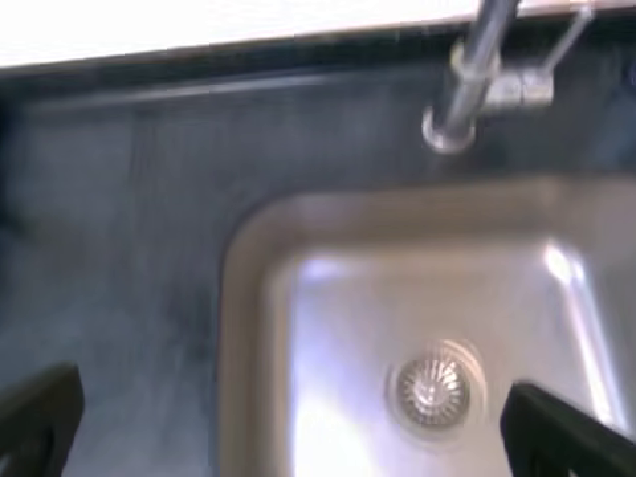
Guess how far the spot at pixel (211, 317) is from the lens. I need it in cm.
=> 37.2 cm
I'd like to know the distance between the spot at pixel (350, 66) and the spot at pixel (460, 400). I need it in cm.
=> 32.5 cm
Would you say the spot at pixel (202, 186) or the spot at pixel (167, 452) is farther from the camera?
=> the spot at pixel (202, 186)
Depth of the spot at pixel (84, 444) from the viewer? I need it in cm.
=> 34.5 cm
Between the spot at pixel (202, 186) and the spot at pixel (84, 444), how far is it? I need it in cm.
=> 24.5 cm
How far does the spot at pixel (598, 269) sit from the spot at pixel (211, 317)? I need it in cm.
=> 32.8 cm
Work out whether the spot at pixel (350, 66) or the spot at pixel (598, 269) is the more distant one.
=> the spot at pixel (350, 66)
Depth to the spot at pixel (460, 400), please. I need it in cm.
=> 34.5 cm
